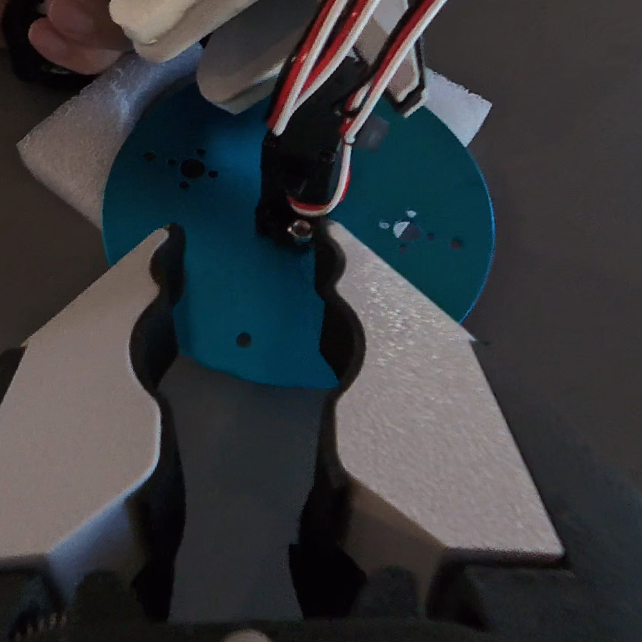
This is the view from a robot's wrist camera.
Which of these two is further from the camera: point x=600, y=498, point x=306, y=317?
Point x=306, y=317.
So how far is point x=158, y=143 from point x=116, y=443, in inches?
Around 5in.
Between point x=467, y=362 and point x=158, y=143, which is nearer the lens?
Point x=467, y=362 is closer.
